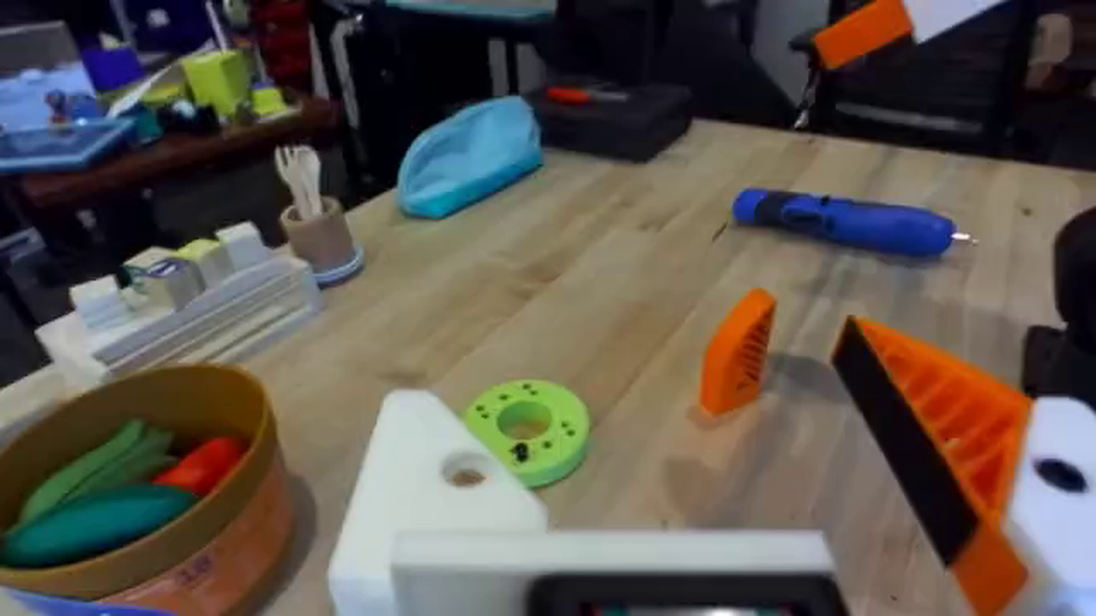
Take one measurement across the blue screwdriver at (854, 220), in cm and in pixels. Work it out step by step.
Real size ≈ 4.3 cm
Opposite edges: (851, 246), (857, 202)
Size in pixels = √((857 - 851)² + (246 - 202)²) = 44 px
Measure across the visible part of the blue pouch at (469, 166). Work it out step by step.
Real size ≈ 9.7 cm
Opposite edges: (446, 120), (484, 195)
Size in pixels = √((484 - 446)² + (195 - 120)²) = 84 px
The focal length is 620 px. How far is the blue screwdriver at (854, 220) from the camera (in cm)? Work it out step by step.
Distance from the camera = focal length · real size / size in pixels = 620 · 4.3 / 44 = 60.6 cm
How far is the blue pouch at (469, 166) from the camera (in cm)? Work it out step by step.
Distance from the camera = focal length · real size / size in pixels = 620 · 9.7 / 84 = 71.6 cm
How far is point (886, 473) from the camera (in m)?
0.395
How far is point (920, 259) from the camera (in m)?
0.602
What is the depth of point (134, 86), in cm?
148.9
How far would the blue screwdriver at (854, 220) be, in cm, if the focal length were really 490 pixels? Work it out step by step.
Distance from the camera = focal length · real size / size in pixels = 490 · 4.3 / 44 = 47.9 cm
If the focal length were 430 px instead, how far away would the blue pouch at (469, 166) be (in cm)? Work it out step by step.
Distance from the camera = focal length · real size / size in pixels = 430 · 9.7 / 84 = 49.7 cm
